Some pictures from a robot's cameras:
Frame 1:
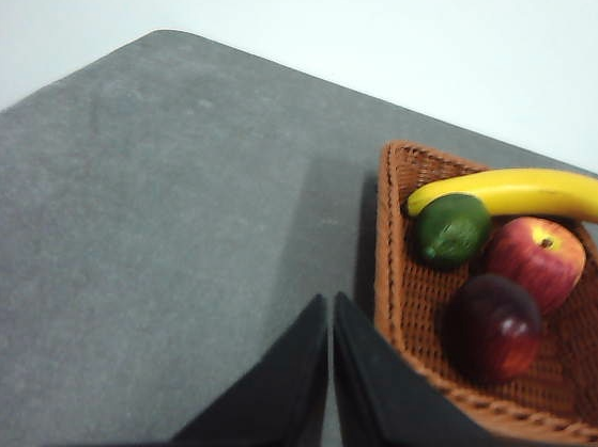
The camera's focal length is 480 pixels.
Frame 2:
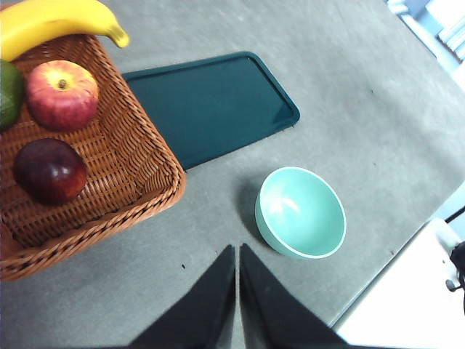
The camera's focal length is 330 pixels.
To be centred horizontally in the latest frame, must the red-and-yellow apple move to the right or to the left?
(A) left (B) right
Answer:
B
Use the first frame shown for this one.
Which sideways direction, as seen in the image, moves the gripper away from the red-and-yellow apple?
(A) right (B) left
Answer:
B
